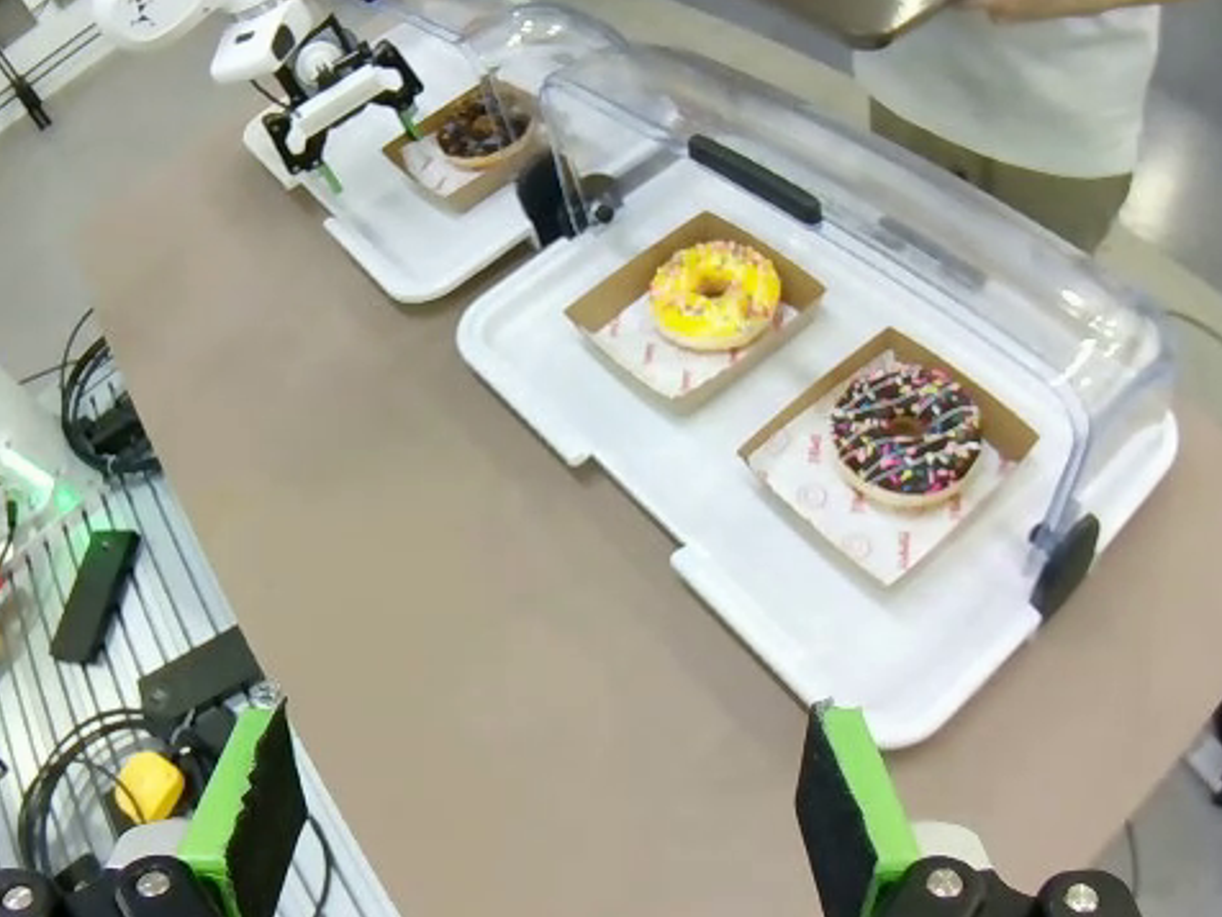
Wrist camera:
### Looking at the yellow donut, how wide is it? A rough figure will do. Spell it out.
ninety-one millimetres

### What's the depth to the yellow donut? A rough figure will do. Spell it out.
six hundred forty-six millimetres

